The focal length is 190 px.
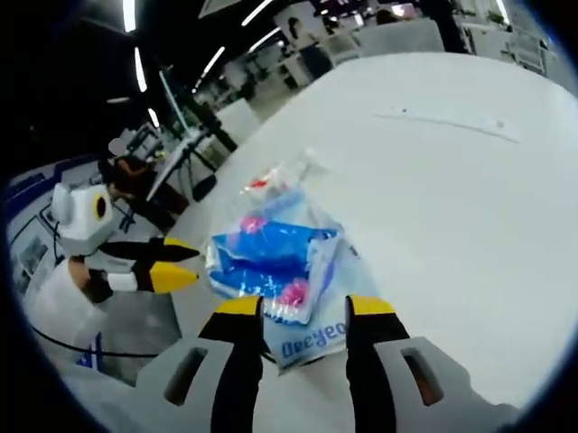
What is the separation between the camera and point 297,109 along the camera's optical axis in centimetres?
56.4

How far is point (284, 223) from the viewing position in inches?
9.83

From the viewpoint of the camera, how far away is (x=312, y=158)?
13.47 inches

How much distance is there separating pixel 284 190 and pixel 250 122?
73.35 inches

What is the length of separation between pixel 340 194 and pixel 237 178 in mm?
305

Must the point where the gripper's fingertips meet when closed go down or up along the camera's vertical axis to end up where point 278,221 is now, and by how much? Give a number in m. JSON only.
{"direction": "up", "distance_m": 0.041}

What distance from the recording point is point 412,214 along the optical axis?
18.6 cm

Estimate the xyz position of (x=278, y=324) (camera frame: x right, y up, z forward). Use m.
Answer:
(-0.019, -0.101, 0.147)

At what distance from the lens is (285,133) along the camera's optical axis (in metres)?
0.479

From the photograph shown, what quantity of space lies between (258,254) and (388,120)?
31.8cm

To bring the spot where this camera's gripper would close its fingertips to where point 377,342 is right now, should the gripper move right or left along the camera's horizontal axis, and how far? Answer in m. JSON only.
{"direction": "right", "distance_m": 0.020}

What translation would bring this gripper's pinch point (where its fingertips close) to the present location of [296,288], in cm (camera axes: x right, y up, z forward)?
(-1.4, -1.6, 3.6)

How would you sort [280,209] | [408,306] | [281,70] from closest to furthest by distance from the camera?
[408,306], [280,209], [281,70]

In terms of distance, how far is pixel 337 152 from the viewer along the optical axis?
0.318m

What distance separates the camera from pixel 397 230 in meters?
0.186

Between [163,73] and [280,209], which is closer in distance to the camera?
[280,209]

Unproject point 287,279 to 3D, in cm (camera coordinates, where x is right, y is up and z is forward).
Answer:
(-1.1, -6.5, 17.4)

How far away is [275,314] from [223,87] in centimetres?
512.0

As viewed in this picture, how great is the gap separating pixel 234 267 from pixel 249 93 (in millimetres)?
4885

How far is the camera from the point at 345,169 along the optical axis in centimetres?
28.3

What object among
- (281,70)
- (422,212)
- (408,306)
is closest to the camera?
(408,306)

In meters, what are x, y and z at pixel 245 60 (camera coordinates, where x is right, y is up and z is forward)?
(-1.274, 3.513, 3.325)

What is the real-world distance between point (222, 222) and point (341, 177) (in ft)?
0.846

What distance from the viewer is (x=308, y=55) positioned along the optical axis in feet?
8.274

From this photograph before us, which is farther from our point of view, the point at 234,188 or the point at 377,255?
the point at 234,188

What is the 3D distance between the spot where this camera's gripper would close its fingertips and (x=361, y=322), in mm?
56

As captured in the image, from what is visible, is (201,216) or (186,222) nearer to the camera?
(201,216)
